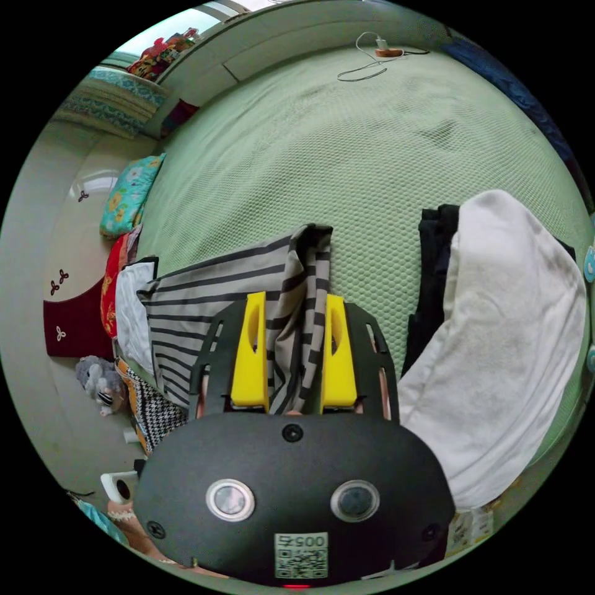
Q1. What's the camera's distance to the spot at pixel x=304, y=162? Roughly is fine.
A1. Measured from the camera, the spot at pixel x=304, y=162 is 27 cm away.

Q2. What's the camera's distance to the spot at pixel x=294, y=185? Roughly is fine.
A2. Measured from the camera, the spot at pixel x=294, y=185 is 28 cm away.

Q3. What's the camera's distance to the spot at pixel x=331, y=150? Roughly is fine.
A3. Measured from the camera, the spot at pixel x=331, y=150 is 25 cm away.

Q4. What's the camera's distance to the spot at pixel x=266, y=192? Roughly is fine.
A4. Measured from the camera, the spot at pixel x=266, y=192 is 30 cm away.

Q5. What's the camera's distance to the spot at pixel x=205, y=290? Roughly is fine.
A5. Measured from the camera, the spot at pixel x=205, y=290 is 35 cm away.

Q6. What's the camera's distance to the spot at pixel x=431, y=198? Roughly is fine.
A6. Measured from the camera, the spot at pixel x=431, y=198 is 18 cm away.

